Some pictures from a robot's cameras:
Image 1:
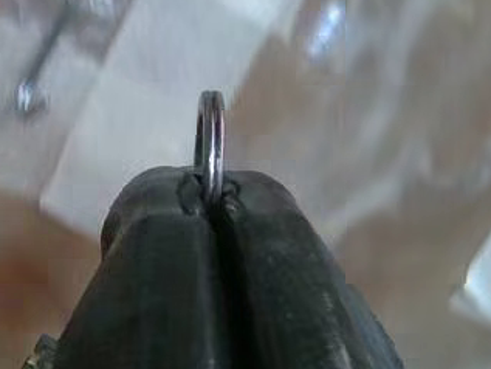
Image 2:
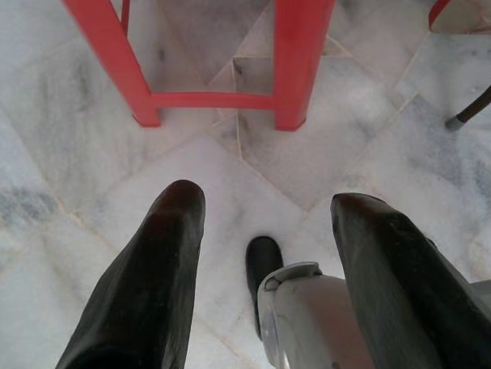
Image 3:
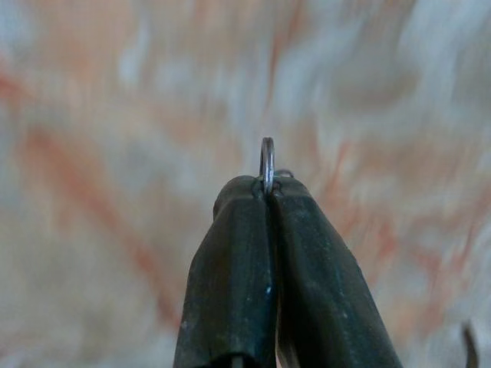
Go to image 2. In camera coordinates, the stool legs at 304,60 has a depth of 40 cm.
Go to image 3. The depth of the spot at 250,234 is 6 cm.
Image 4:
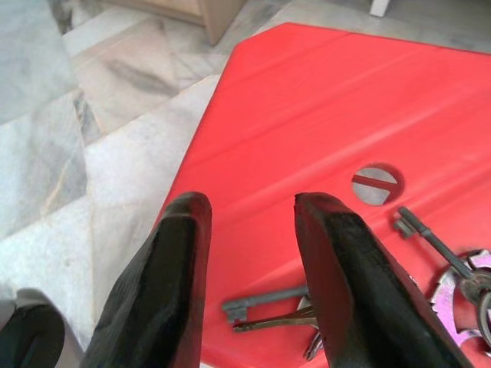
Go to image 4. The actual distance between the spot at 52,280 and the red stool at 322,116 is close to 68 cm.
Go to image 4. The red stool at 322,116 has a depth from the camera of 22 cm.
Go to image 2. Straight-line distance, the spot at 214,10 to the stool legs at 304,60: 37 cm.
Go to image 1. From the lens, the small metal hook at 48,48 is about 12 cm away.
